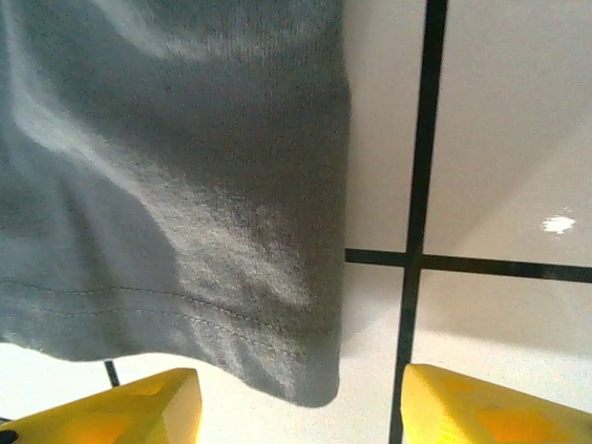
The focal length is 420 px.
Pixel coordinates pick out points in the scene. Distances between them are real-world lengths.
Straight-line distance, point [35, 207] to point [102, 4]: 0.06 m.
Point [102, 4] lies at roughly 0.09 m from the camera.
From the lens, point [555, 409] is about 0.07 m away.
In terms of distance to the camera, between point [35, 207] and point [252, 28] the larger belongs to point [35, 207].
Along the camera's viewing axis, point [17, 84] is 0.10 m out.
